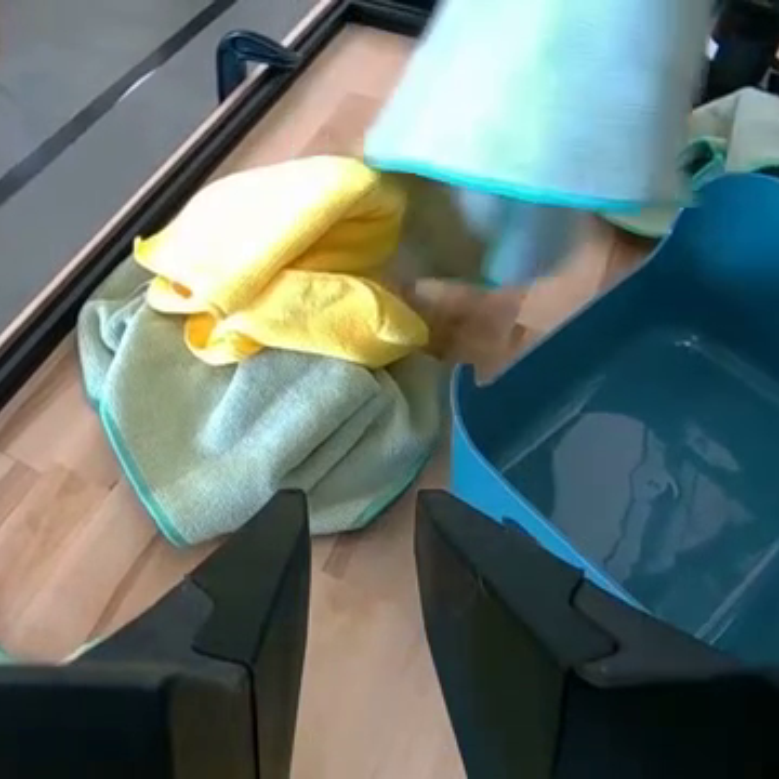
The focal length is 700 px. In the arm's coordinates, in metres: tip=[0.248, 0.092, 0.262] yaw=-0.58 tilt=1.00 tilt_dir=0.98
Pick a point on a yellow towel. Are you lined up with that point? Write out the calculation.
Yellow towel: pixel (275, 258)
Spot straight below the gripper: below the picture
Offset right in the picture ≈ -0.022 m
Offset up in the picture ≈ 0.239 m
Picture right, in the arm's axes = (cos(yaw), sin(yaw)) = (cos(-0.58), sin(-0.58)) = (0.836, -0.548)
Picture up, in the arm's axes = (-sin(yaw), cos(yaw)) = (0.548, 0.836)
Move = offset right × picture right + offset up × picture up = -0.022 × (0.836, -0.548) + 0.239 × (0.548, 0.836) = (0.113, 0.212) m
Goal = tip + move = (0.248, 0.092) + (0.113, 0.212) = (0.361, 0.304) m
Length of the move = √(0.113² + 0.212²) = 0.240 m
Lined up (within 0.02 m)? 0.240 ≥ 0.02, so no
